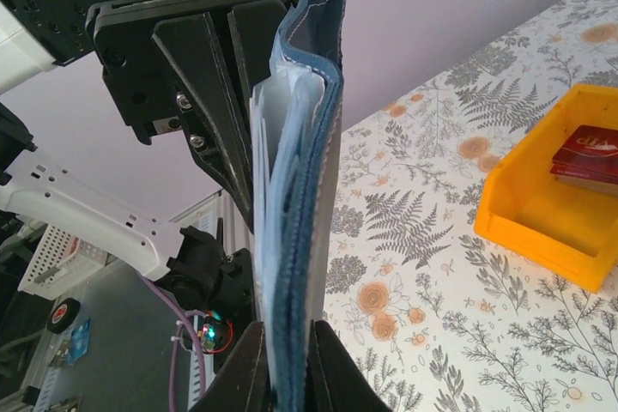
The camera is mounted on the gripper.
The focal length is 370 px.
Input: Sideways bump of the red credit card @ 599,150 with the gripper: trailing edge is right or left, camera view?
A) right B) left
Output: B
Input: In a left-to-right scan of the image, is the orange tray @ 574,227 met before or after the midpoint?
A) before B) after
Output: B
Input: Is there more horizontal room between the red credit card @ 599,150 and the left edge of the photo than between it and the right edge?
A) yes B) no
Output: A
